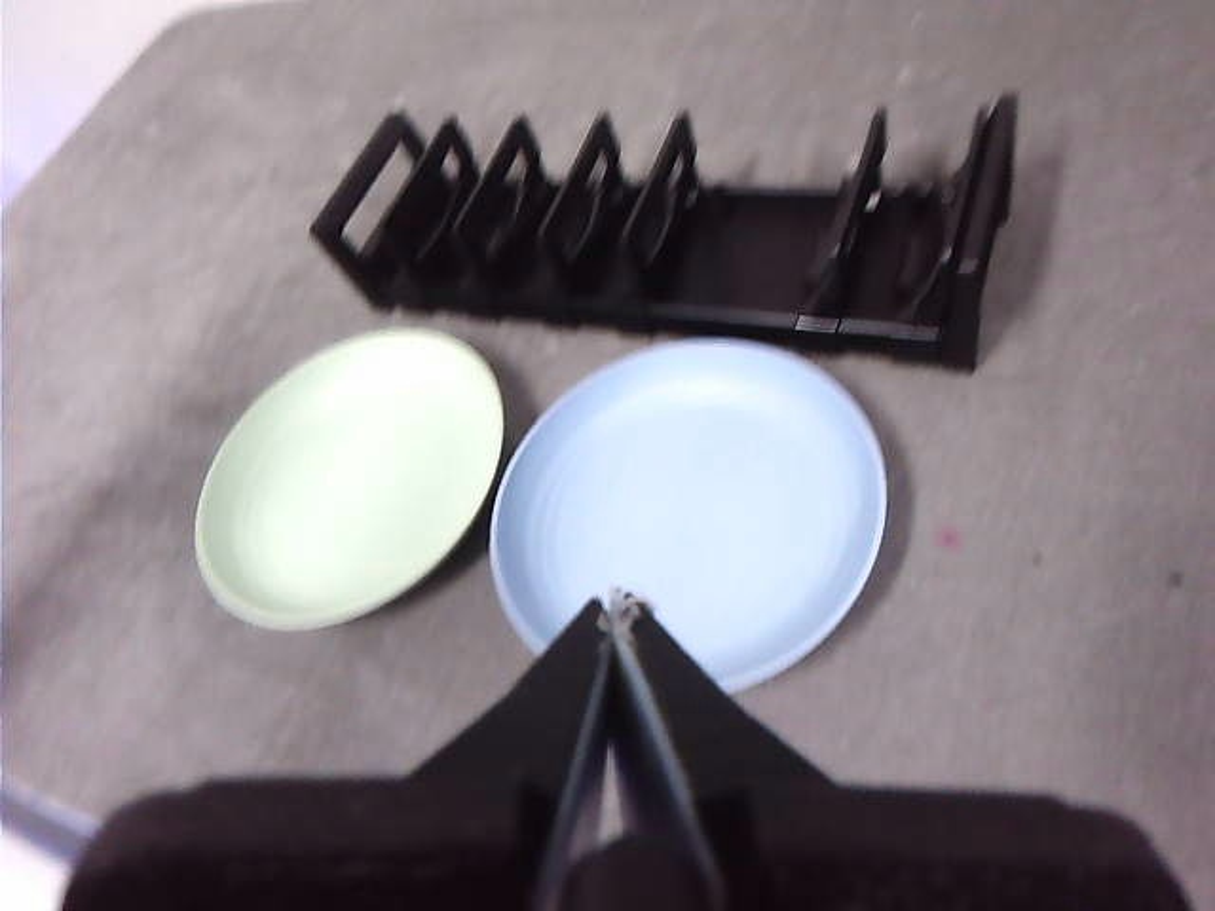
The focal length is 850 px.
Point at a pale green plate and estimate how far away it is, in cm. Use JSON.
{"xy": [352, 475], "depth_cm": 53.0}
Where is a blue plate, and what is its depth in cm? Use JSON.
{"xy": [703, 479], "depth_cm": 45.3}
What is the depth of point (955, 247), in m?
0.390
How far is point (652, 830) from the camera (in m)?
0.093
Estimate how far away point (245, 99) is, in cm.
82.2
